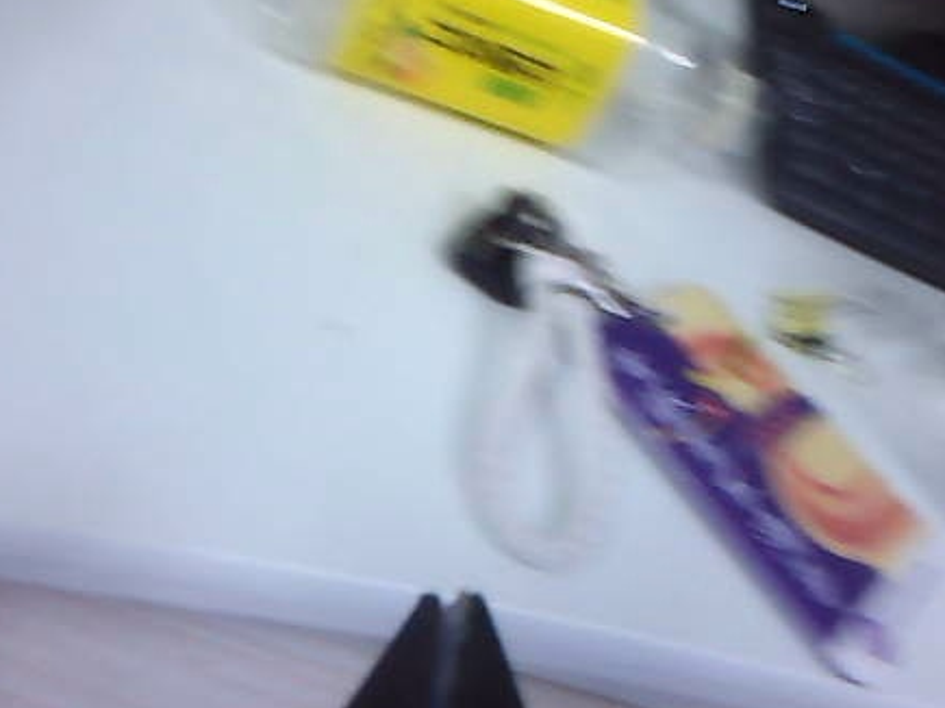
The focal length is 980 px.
**Question:** If the white lanyard @ 531,441 had been mistakenly moved to exactly where the small yellow clip @ 811,326 is, which way would it need to go back in the image, left or right?
**Answer:** left

**Question:** If a text caption were centered exactly between the white lanyard @ 531,441 and the small yellow clip @ 811,326, on which side of the caption would the white lanyard @ 531,441 be: right or left?
**Answer:** left

